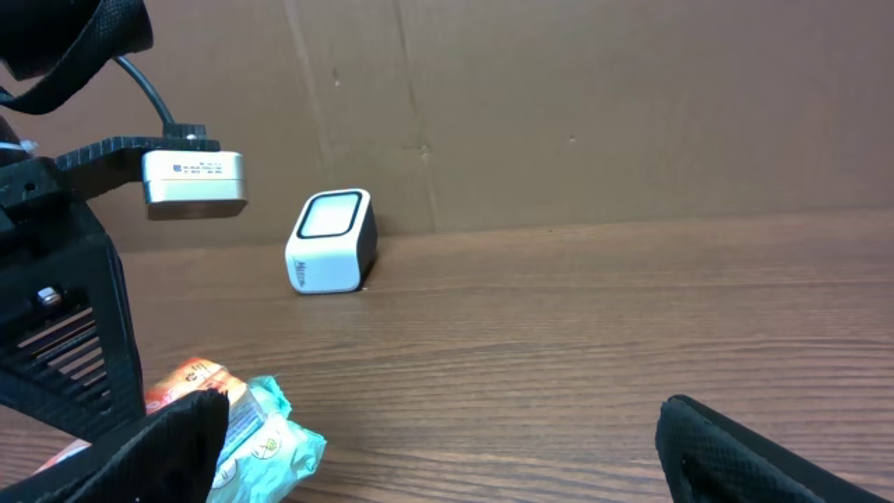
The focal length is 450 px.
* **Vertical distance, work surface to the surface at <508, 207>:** 3.1 centimeters.
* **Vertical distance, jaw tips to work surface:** 18.4 centimeters.
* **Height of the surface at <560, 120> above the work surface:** 14.0 centimeters.
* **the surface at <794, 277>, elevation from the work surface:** 0.0 centimeters.
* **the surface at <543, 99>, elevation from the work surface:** 16.8 centimeters.
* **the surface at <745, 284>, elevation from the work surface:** 0.0 centimeters.
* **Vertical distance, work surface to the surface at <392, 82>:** 21.1 centimeters.
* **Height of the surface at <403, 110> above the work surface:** 17.5 centimeters.
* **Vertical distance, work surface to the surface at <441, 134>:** 13.9 centimeters.
